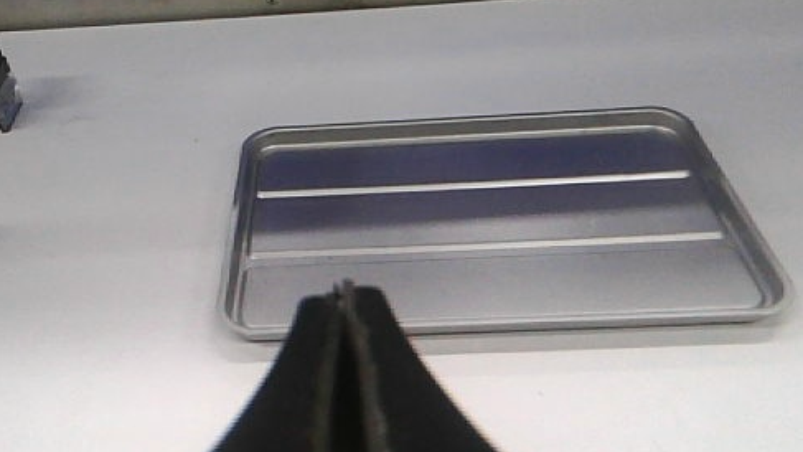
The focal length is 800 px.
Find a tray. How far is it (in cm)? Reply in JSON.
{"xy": [569, 220], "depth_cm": 37.3}
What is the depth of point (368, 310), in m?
0.105
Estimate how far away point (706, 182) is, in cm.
38.5
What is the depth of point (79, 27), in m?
0.564
